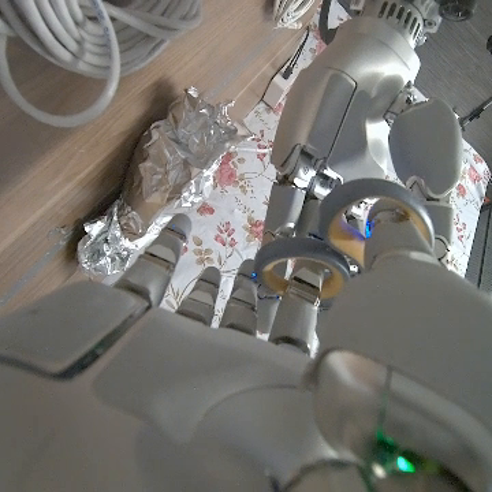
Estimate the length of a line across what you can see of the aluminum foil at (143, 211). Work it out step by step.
True span ≈ 25.0 cm
Edge pixels: (101, 274), (217, 103)
Span in pixels = √((217 − 101)² + (274 − 103)²) = 207 px
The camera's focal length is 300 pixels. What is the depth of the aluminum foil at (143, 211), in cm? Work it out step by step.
Depth = focal length × true span ÷ span in pixels = 300 × 25.0 ÷ 207 = 36.2 cm
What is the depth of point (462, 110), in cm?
188.4
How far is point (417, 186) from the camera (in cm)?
19.0
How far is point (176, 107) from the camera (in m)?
0.32
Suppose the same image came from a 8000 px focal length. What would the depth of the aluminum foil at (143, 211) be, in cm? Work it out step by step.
Depth = focal length × true span ÷ span in pixels = 8000 × 25.0 ÷ 207 = 966.2 cm
